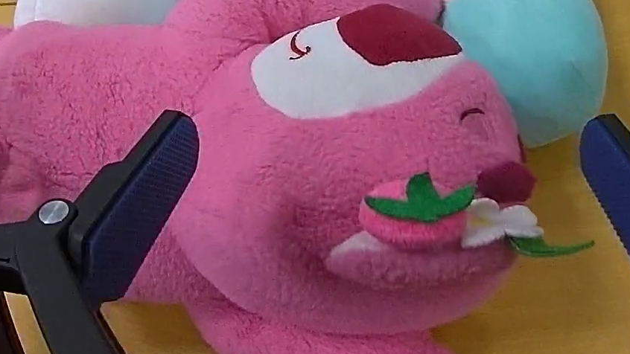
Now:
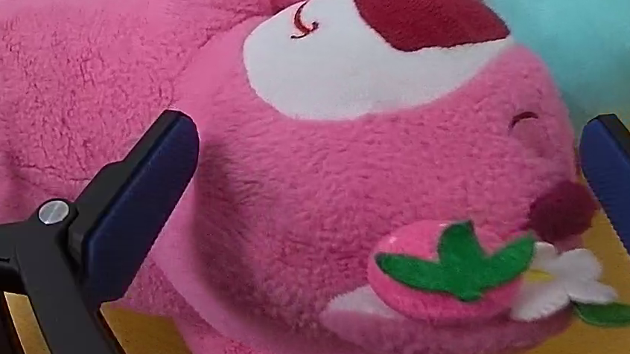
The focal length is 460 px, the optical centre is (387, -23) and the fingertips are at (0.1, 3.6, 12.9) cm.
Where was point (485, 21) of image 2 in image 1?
[441, 41]
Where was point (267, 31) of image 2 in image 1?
[269, 55]
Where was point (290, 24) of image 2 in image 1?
[288, 49]
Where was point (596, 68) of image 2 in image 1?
[541, 82]
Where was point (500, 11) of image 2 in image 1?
[455, 34]
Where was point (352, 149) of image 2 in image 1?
[342, 137]
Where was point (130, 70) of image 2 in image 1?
[155, 90]
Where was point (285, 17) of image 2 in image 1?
[283, 43]
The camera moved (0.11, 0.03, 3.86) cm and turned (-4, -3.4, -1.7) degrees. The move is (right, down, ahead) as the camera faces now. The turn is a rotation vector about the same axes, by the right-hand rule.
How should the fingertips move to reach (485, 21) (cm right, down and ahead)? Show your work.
Same point in image 1: (441, 41)
Lens distortion: too large to triangulate
Depth by eye ≈ 13.9 cm
Right of the camera = (x - centre x) × depth / focal length = (485 - 387) × 13.9 / 460 = 3.0 cm
Down from the camera = (y - centre y) × depth / focal length = (21 - (-23)) × 13.9 / 460 = 1.3 cm
From the fingertips = (right, down, depth) - fingertips = (3.0, 1.3, 13.9) - (0.1, 3.6, 12.9) = (2.9, -2.3, 1.0) cm
If I closed now, would that point be between the fingertips? no
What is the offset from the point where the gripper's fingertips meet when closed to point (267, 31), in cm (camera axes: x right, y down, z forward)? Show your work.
Same point in image 1: (269, 55)
Lens distortion: small
Corrected for the turn = (269, 55) rotated by (4, 3.4, 1.7) degrees = (297, 18)
Shift in x = 297 - 267 = 30 px
Pixels from centre = 297 - 387 = -90 px
Depth = (focal length × move right - pixels from centre × move ahead) / shift = (460 × 0.11 - (-90) × 3.86) / 30 = (50.6 - (-347.4)) / 30 = 398 / 30 = 13.3 cm
Right of the camera = (x - centre x) × depth / focal length = (267 - 387) × 13.3 / 460 = -3.5 cm
Down from the camera = (y - centre y) × depth / focal length = (31 - (-23)) × 13.3 / 460 = 1.6 cm
From the fingertips = (right, down, depth) - fingertips = (-3.5, 1.6, 13.3) - (0.1, 3.6, 12.9) = (-3.6, -2.0, 0.4) cm
If I closed now, would that point be between the fingertips? no
